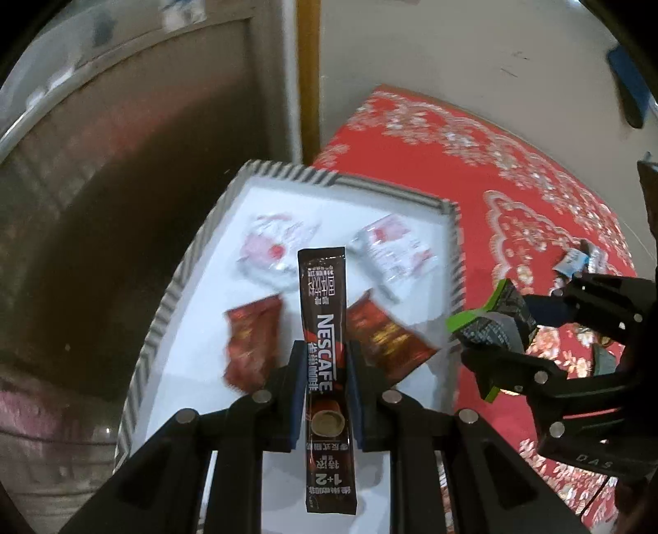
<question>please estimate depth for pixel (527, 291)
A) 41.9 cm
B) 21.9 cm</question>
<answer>B)</answer>
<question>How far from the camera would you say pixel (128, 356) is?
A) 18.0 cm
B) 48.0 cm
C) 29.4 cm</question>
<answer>C)</answer>
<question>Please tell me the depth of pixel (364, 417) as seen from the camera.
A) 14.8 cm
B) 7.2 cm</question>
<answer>B)</answer>
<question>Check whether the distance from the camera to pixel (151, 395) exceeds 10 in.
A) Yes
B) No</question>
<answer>B)</answer>
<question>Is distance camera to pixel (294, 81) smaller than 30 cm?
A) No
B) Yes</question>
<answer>A)</answer>
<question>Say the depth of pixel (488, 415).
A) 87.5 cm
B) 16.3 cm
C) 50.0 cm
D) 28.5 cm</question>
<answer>B)</answer>
